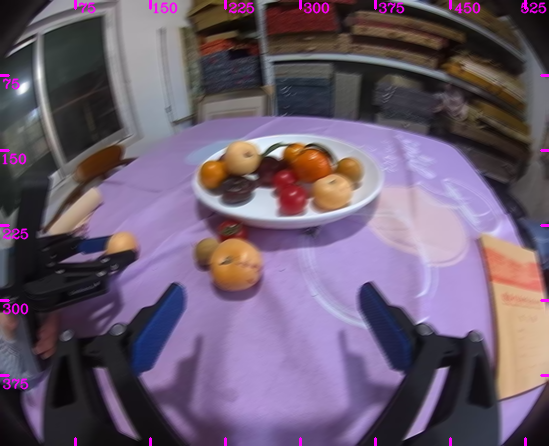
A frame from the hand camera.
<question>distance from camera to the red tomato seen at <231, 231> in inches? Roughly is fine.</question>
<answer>8</answer>
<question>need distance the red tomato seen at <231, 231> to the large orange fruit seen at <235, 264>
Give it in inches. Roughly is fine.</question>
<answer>2</answer>
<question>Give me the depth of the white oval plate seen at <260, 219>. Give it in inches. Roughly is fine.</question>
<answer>7</answer>
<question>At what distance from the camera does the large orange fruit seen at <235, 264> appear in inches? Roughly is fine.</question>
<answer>6</answer>
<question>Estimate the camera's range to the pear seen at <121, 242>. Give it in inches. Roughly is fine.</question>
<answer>8</answer>
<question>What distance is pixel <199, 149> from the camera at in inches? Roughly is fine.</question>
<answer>19</answer>
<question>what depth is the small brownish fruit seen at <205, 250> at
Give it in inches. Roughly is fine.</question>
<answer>7</answer>
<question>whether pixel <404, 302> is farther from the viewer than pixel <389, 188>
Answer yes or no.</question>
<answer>no</answer>
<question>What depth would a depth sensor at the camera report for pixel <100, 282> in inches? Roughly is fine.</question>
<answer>5</answer>
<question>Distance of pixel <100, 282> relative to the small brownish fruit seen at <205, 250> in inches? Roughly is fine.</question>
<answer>4</answer>
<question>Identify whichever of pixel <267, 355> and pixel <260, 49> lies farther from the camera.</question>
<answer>pixel <260, 49></answer>
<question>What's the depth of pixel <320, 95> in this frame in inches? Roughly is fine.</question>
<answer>45</answer>
